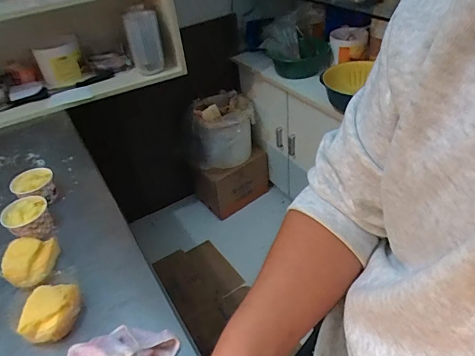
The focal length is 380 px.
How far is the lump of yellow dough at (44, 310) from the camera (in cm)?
57.1
